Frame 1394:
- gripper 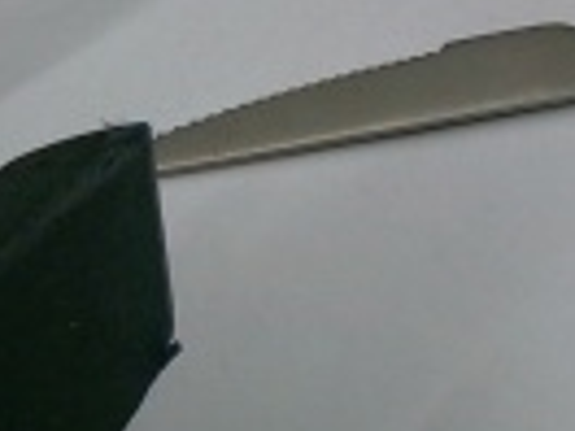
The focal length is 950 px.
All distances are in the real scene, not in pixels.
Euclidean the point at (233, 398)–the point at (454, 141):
60mm.
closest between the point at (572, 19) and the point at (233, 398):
The point at (233, 398).
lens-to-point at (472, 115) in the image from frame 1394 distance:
175mm.
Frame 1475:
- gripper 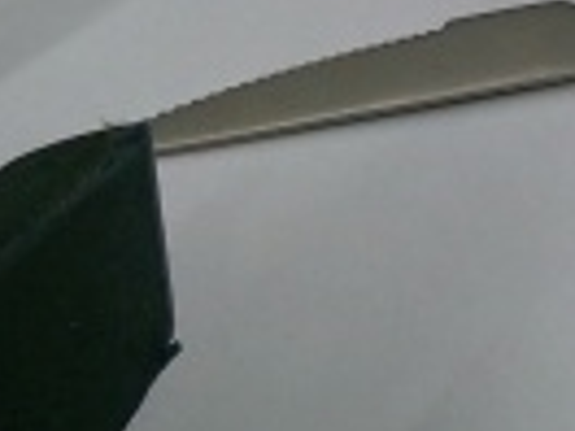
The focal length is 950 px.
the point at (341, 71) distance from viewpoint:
178mm.
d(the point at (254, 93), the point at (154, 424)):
61mm.
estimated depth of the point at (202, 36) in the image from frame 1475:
189mm.
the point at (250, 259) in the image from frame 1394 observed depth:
162mm.
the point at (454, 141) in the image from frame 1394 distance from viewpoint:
173mm.
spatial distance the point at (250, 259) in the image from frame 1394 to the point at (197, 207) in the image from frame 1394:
14mm.
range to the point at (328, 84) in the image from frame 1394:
181mm.
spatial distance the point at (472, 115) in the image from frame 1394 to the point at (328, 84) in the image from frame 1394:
28mm.
